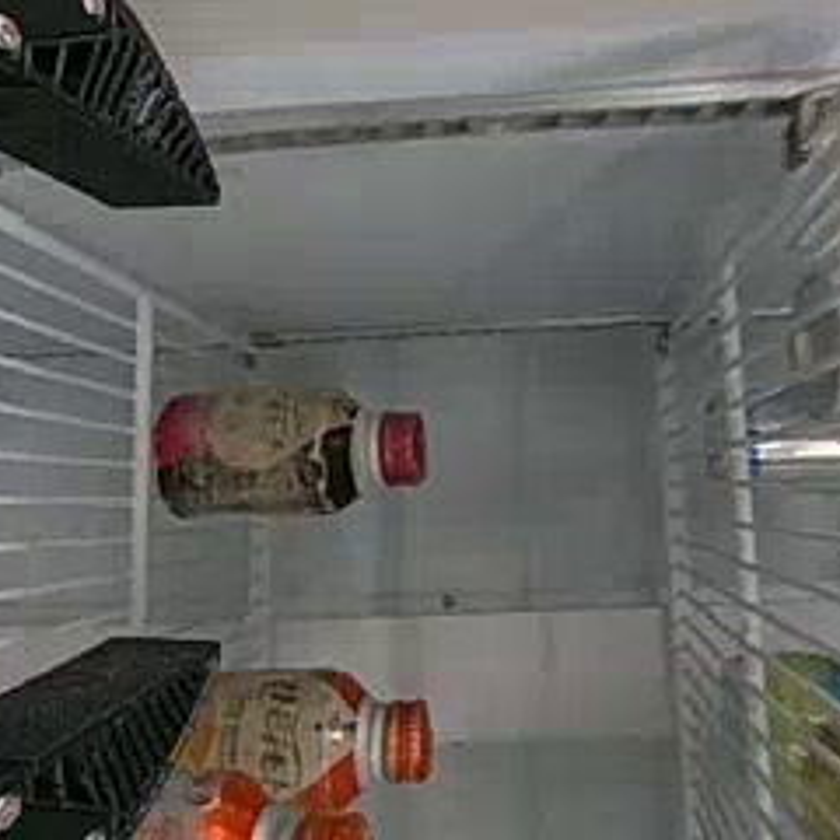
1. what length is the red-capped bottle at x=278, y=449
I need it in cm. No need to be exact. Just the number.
13
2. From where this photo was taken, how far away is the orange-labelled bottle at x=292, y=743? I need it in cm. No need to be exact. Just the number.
34
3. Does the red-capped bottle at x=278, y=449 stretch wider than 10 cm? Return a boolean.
False
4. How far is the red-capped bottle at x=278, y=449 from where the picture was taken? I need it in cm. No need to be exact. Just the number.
36
